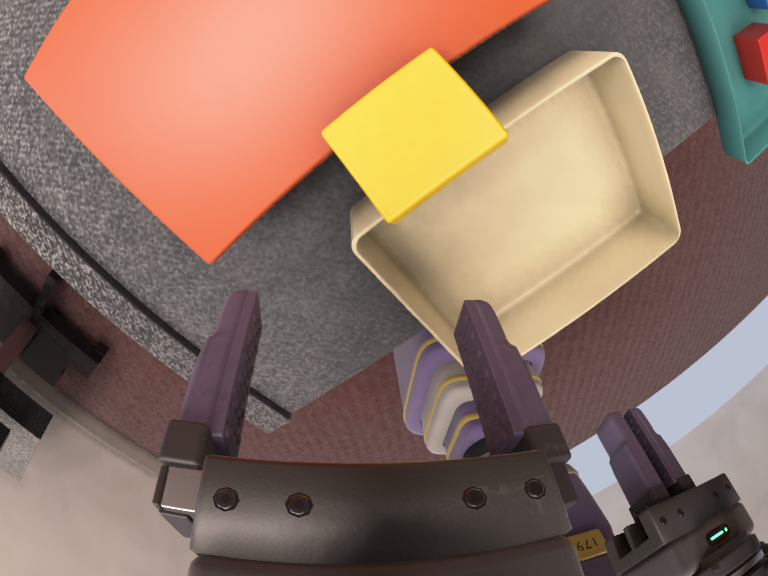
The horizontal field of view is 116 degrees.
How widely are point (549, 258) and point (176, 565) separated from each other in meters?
2.025

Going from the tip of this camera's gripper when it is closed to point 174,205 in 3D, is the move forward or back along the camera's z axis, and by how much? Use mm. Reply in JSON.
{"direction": "forward", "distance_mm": 46}

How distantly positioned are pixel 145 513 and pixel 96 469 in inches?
12.48

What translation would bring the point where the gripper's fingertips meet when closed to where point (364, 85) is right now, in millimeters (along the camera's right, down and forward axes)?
(-1, -101, 27)

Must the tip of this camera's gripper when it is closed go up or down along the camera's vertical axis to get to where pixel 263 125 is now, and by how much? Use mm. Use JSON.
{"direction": "up", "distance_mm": 85}

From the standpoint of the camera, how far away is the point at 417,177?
14.2cm

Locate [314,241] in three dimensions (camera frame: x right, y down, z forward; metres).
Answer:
(-0.054, -0.036, 0.292)

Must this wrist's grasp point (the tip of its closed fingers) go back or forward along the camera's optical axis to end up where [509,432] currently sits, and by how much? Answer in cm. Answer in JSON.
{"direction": "back", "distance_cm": 4.1}

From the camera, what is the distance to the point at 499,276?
1.058 feet

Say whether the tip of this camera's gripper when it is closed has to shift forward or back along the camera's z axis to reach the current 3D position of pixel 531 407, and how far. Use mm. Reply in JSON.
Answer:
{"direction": "back", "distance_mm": 38}

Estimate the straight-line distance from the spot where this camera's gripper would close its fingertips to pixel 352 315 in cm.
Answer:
20.5

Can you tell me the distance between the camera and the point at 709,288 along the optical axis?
135.1 centimetres

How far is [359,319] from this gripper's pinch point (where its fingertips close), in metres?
0.208

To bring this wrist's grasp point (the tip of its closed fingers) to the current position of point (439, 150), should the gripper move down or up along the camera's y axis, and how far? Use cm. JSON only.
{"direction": "up", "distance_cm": 6.2}

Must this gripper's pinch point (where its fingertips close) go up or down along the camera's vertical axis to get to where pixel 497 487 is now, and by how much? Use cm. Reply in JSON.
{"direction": "down", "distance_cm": 2.9}

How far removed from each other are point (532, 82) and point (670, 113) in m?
0.162

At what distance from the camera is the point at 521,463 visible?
0.068 m

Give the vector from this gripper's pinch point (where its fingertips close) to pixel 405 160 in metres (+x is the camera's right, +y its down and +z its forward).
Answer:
(0.016, -0.058, 0.012)

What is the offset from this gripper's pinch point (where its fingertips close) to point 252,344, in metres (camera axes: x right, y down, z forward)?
(-0.032, 0.008, -0.021)

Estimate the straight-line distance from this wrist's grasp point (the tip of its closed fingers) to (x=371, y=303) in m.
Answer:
0.198
